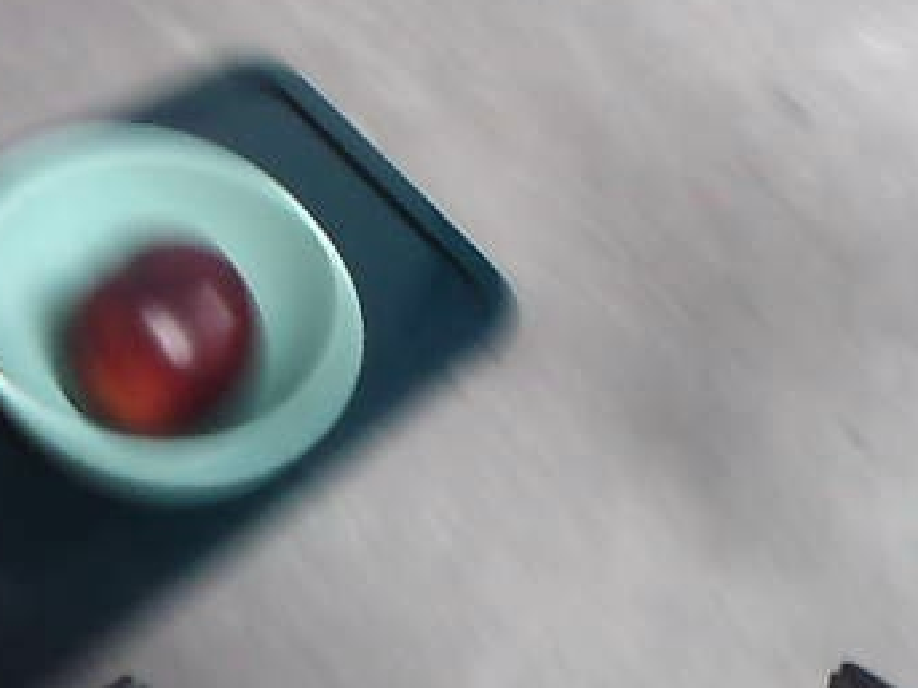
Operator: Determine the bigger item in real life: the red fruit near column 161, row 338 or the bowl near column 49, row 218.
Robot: the bowl
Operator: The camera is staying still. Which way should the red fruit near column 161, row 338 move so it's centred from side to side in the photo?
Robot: right
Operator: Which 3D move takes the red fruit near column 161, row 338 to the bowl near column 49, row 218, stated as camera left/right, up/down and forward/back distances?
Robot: 4.6 cm to the left, 4.2 cm up, 3.3 cm forward
